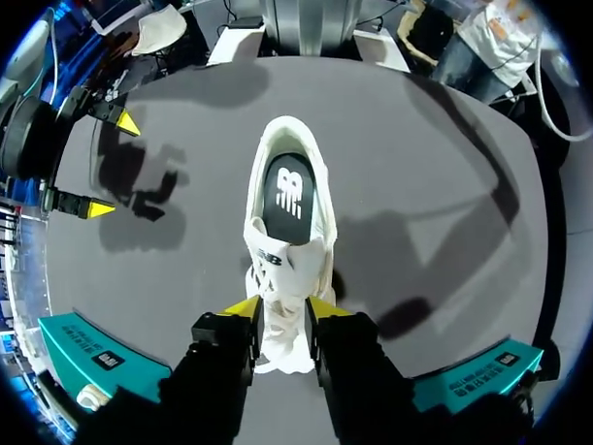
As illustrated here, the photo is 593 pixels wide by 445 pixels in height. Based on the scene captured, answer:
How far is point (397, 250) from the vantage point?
0.269 meters

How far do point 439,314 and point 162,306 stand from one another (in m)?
0.452

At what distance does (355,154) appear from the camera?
11.37 inches

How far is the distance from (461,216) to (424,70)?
115.1cm

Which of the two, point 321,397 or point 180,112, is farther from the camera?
point 180,112

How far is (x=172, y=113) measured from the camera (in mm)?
309

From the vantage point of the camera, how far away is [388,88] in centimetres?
30.6

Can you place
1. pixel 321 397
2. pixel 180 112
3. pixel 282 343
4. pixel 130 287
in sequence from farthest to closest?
pixel 180 112 > pixel 130 287 > pixel 321 397 > pixel 282 343

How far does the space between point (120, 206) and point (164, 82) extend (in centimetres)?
30.2

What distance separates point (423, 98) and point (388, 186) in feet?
0.778

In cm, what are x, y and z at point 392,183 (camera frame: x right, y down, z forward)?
(14.4, -5.8, 28.2)

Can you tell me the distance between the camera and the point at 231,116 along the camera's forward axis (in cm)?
30.3

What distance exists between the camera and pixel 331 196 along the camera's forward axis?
0.922ft

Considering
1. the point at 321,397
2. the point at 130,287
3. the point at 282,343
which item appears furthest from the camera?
the point at 130,287

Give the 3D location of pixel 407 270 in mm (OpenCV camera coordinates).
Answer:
(162, 70, 264)

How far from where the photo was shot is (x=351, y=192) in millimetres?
281

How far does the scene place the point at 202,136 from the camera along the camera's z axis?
299 millimetres

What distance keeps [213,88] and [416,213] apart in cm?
42.6

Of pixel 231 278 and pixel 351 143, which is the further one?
pixel 351 143

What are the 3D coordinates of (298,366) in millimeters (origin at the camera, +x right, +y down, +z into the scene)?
(3, 168, 196)

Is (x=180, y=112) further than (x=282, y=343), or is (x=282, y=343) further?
(x=180, y=112)

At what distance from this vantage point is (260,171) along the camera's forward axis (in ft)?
0.662

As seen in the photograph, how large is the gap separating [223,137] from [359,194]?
0.230 metres
